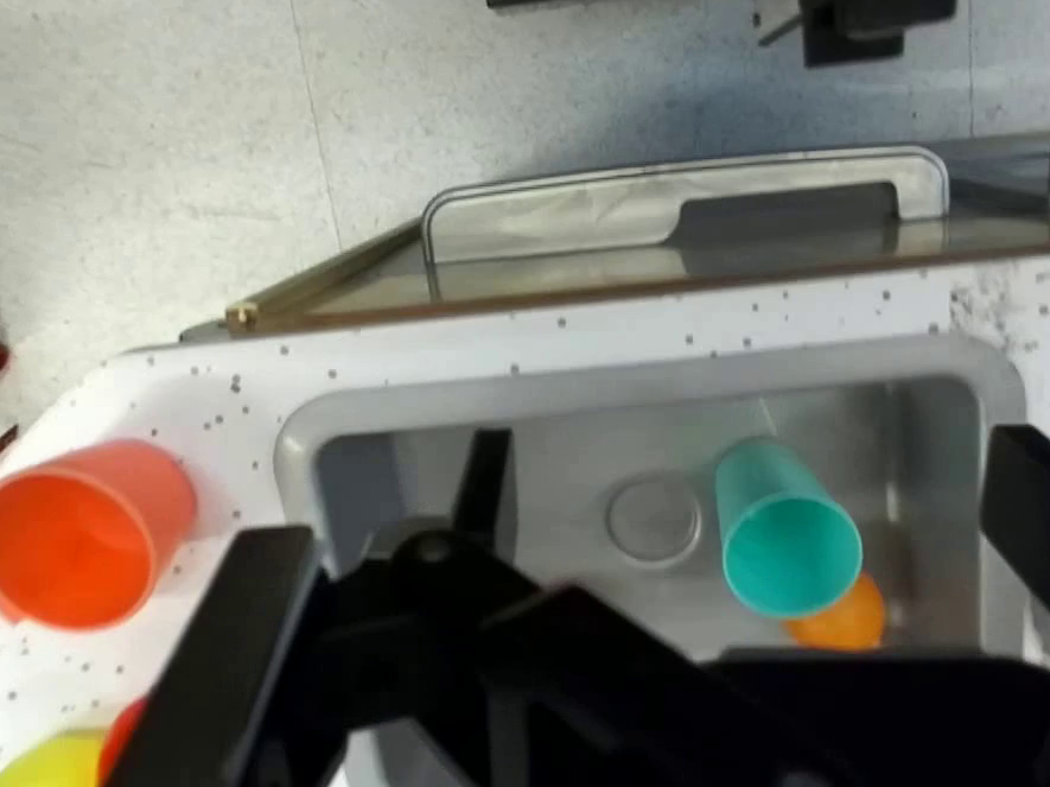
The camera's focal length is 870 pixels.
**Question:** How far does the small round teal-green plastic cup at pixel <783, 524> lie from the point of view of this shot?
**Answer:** Somewhere near 318 mm.

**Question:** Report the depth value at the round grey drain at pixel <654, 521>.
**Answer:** Its depth is about 373 mm.

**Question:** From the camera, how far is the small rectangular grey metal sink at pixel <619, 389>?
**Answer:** The camera is 289 mm from the small rectangular grey metal sink at pixel <619, 389>.

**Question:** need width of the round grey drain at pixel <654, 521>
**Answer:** About 43 mm across.

